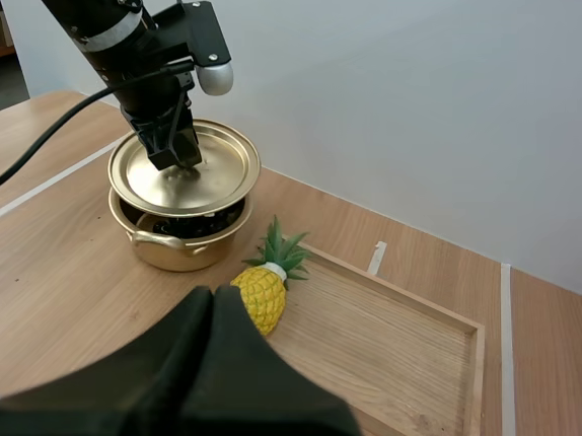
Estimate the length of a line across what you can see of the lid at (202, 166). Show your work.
Real span: about 16.7 cm
Endpoints: (112, 186), (258, 154)
Span in pixels = sqrt((258 - 112)^2 + (186 - 154)^2) = 149 px
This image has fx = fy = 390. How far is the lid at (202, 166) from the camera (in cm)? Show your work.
Depth = focal length * real span / span in pixels = 390 * 16.7 / 149 = 43.7 cm
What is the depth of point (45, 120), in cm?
67.6
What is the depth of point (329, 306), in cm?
44.2
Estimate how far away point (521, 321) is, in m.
0.47
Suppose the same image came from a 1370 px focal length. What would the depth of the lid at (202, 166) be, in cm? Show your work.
Depth = focal length * real span / span in pixels = 1370 * 16.7 / 149 = 153.6 cm
